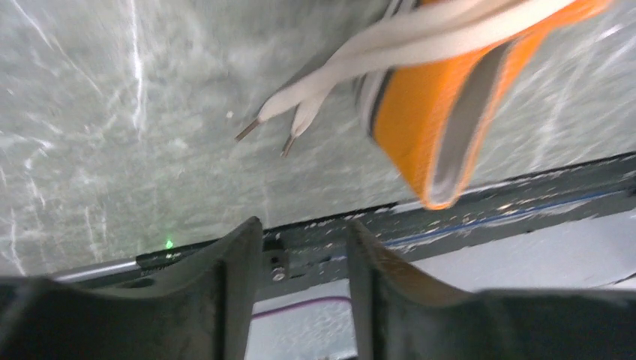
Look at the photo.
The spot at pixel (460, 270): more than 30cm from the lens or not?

Yep

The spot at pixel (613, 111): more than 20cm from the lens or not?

Yep

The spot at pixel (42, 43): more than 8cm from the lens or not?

Yep

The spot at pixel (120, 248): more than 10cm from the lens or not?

Yep

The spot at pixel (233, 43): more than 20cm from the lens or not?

Nope

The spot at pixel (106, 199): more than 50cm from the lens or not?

Nope

